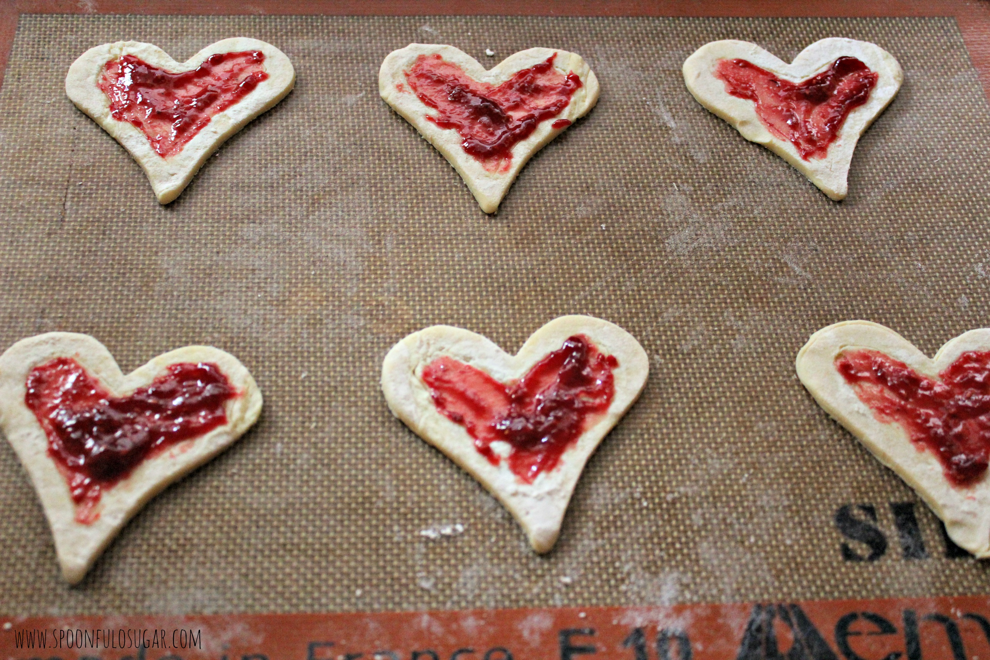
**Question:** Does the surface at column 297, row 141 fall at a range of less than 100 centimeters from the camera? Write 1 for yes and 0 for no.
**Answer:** 1

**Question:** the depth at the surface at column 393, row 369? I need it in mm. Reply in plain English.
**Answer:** Seen from the camera, the surface at column 393, row 369 lies at a depth of 390 millimeters.

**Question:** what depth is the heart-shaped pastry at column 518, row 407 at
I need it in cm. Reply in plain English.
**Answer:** From the lens, the heart-shaped pastry at column 518, row 407 is about 38.6 centimeters away.

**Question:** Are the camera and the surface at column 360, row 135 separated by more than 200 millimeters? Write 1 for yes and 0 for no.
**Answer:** 1

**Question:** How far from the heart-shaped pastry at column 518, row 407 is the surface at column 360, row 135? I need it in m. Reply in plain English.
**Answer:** The segment joining the surface at column 360, row 135 and the heart-shaped pastry at column 518, row 407 has a length of 0.130 meters.

